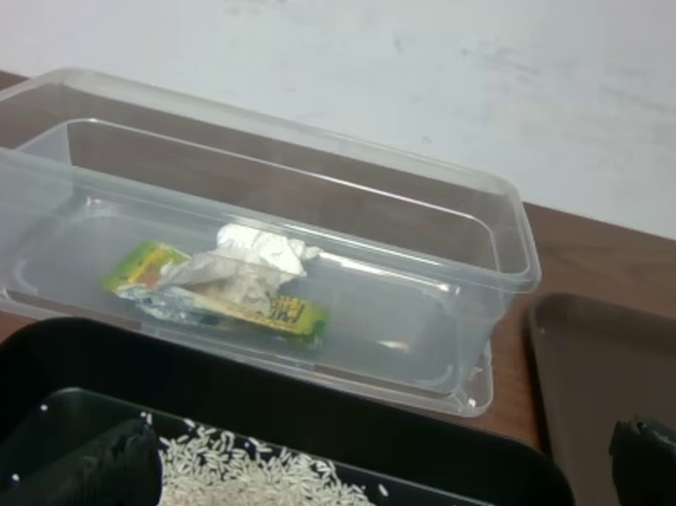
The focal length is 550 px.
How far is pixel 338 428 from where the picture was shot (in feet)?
0.91

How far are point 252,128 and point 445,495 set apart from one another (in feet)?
0.86

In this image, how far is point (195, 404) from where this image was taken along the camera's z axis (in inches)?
11.21

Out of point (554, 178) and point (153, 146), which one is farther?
point (554, 178)

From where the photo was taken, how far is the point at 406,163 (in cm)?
37.8

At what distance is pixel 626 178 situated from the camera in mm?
577

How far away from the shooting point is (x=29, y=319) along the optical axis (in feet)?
1.08

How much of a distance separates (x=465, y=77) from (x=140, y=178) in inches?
13.14

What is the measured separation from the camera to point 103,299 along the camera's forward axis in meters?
0.33

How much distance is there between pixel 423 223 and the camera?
0.40 metres

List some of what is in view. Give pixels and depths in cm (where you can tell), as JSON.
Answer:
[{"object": "crumpled tissue", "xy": [259, 253], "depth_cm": 28.8}, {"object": "clear container", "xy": [262, 143]}, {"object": "yellow wrapper", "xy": [178, 294], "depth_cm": 31.6}]

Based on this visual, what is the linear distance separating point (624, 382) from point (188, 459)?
297 mm

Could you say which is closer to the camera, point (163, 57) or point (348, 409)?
point (348, 409)

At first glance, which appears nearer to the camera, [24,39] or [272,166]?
[272,166]

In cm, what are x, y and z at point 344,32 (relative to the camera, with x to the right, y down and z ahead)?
(0.8, -22.2, 55.0)

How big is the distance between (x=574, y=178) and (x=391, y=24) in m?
0.26

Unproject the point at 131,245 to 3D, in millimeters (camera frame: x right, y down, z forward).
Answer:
(-110, -4, 302)

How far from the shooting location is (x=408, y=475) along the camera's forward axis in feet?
0.91
